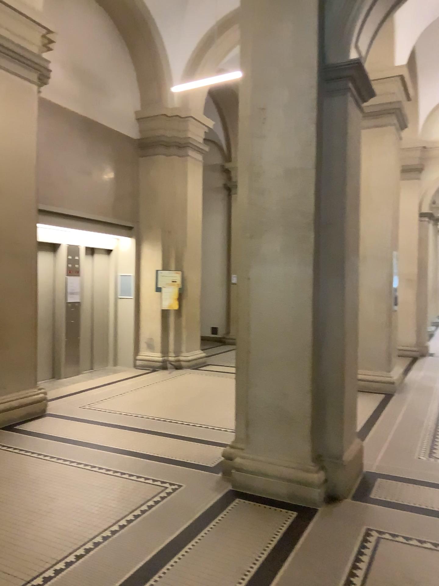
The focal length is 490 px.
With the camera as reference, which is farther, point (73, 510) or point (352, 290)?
point (352, 290)

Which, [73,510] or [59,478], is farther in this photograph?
[59,478]

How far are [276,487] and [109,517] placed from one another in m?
1.20

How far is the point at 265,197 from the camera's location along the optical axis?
373 centimetres

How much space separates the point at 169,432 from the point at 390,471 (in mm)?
2130

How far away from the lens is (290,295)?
3623mm

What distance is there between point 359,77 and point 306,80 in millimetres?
424

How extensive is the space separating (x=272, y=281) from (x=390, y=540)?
187 centimetres

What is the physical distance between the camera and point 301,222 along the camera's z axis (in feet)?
11.8

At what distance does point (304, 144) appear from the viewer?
3576mm

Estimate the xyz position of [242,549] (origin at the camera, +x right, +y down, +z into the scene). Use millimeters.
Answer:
(140, 1541, 2857)

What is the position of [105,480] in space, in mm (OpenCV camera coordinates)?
(-889, 1521, 3818)

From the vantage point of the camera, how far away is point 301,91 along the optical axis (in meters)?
3.58

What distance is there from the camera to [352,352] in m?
3.68

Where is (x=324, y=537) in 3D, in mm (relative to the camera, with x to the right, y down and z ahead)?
(657, 1554, 3012)

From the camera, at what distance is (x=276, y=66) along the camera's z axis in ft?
12.1

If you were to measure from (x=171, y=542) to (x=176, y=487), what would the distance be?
786 mm

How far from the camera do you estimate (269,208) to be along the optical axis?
12.2ft

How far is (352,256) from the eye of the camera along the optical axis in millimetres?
3648

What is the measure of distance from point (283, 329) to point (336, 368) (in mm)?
493
